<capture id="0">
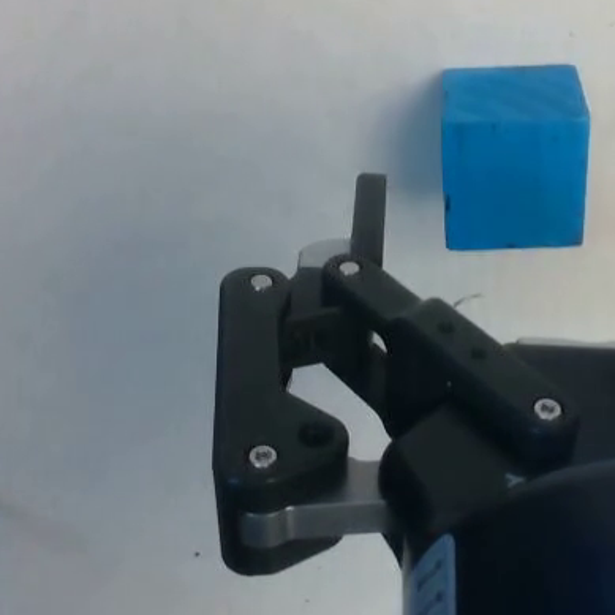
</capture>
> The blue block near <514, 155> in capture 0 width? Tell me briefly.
Approximately 4.9 centimeters.
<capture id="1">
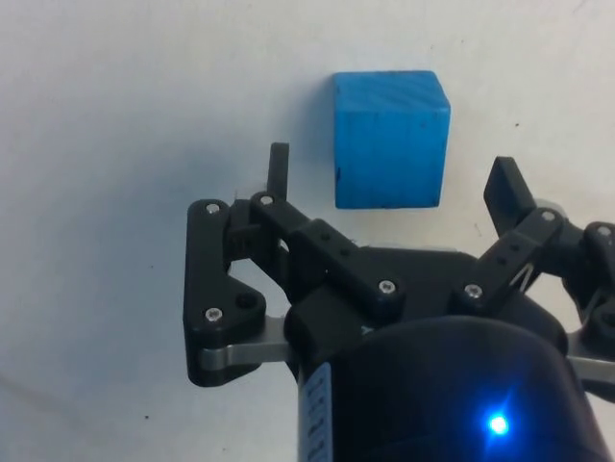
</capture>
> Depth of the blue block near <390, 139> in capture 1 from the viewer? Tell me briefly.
Somewhere near 25.6 centimeters.
